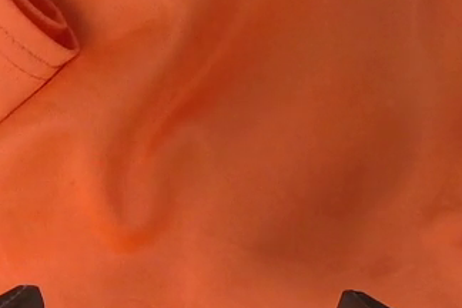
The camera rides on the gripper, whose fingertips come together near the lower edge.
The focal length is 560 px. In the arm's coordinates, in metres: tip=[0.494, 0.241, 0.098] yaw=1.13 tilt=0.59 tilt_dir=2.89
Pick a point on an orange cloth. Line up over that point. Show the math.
Orange cloth: pixel (322, 93)
Going straight down, the gripper lands at: (209, 236)
Offset right in the picture: about 0.038 m
Offset up in the picture: about 0.051 m
Picture right, in the arm's axes = (cos(yaw), sin(yaw)) = (cos(1.13), sin(1.13)) = (0.427, 0.904)
Picture up, in the arm's axes = (-sin(yaw), cos(yaw)) = (-0.904, 0.427)
Move = offset right * picture right + offset up * picture up = 0.038 * (0.427, 0.904) + 0.051 * (-0.904, 0.427) = (-0.030, 0.056) m
Goal = tip + move = (0.494, 0.241) + (-0.030, 0.056) = (0.464, 0.297) m
Length of the move = sqrt((-0.030)^2 + 0.056^2) = 0.064 m
Lined up to begin with (within 0.02 m)? 0.064 >= 0.02, so no
